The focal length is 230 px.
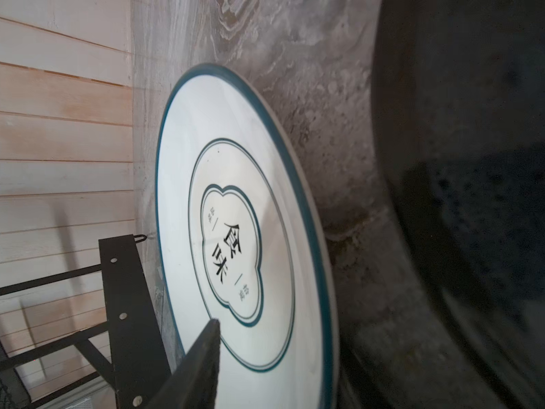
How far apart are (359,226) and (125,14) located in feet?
1.50

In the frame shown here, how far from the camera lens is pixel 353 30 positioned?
0.240ft

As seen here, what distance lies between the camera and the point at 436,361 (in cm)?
6.6

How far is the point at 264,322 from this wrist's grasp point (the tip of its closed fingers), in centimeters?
2.0

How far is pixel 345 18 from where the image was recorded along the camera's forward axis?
0.246 ft

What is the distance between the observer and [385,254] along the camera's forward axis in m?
0.07

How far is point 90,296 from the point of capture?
0.59 m

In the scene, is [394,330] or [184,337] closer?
[394,330]

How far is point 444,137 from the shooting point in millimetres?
57

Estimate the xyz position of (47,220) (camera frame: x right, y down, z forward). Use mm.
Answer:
(-444, 29, 442)

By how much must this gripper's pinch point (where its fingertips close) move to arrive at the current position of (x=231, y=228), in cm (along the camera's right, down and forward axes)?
(-2.2, -3.6, 4.0)

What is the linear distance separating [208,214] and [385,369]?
0.398 ft

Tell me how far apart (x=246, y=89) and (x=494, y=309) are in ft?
0.34

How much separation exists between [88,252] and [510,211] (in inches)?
26.80

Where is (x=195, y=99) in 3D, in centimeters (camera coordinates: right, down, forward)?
(-4.3, -5.5, 12.7)

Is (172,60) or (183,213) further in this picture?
(172,60)

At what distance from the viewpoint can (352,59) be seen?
0.245ft

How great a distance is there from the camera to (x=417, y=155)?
63mm

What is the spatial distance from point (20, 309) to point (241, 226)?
71.1 centimetres

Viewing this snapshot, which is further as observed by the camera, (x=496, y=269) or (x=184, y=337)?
(x=184, y=337)

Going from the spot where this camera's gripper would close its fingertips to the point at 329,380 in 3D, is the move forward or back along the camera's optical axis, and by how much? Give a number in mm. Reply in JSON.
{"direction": "back", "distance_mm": 18}

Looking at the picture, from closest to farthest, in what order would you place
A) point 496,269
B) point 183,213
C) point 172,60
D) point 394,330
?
point 496,269 < point 394,330 < point 183,213 < point 172,60

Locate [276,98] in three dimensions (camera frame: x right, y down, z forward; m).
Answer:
(0.001, -0.046, 0.106)

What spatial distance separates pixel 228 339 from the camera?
0.14 metres

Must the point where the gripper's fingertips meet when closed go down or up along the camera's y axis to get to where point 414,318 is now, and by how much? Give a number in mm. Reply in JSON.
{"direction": "up", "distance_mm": 17}

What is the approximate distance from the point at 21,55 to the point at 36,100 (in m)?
0.06

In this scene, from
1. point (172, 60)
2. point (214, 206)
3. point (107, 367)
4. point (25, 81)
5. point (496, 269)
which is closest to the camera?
point (496, 269)
